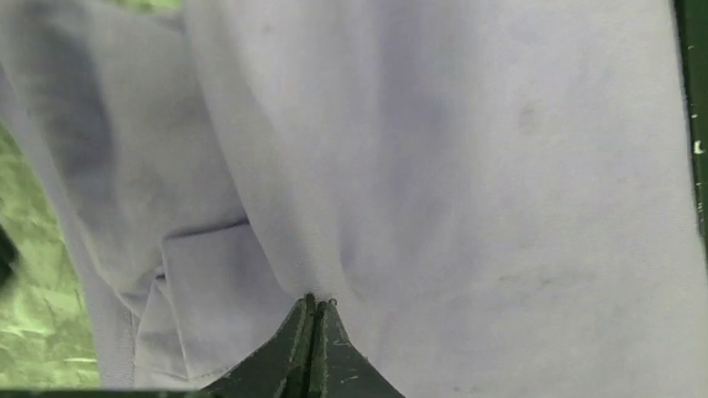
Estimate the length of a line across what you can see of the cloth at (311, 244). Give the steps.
Actual size ≈ 24.7 cm
Endpoints: (68, 244), (702, 244)
Size in the image = 702 - 68 = 634 px
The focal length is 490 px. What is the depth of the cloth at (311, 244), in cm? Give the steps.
Distance from the camera = focal length · actual size / size in the image = 490 · 24.7 / 634 = 19.1 cm
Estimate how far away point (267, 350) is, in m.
0.102
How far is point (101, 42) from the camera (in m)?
0.182
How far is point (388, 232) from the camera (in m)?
0.184
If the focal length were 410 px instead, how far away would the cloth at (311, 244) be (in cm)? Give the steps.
Distance from the camera = focal length · actual size / size in the image = 410 · 24.7 / 634 = 16.0 cm
